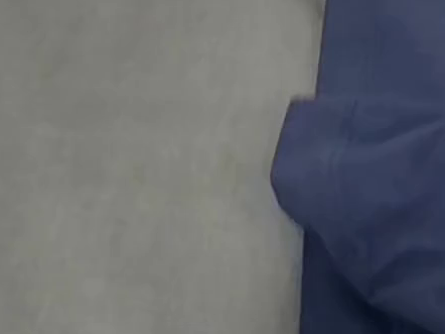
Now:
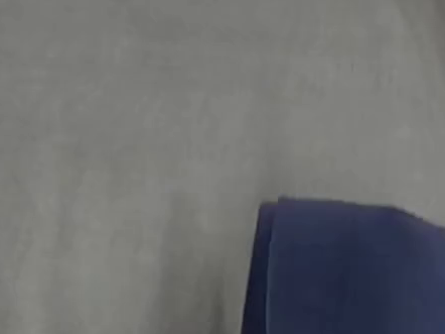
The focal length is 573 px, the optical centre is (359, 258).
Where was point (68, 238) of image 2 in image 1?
out of view
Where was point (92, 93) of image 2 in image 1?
[5, 199]
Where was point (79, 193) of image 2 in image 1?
out of view
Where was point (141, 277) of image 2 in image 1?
out of view
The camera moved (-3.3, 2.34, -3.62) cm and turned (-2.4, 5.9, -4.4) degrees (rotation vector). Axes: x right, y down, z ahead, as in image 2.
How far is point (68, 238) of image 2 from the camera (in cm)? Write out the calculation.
Same point in image 1: out of view, so can't triangulate
Depth ≈ 15.6 cm
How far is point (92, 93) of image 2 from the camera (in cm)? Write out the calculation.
Same point in image 1: (5, 199)
Lens distortion: too large to triangulate
Depth ≈ 18.4 cm
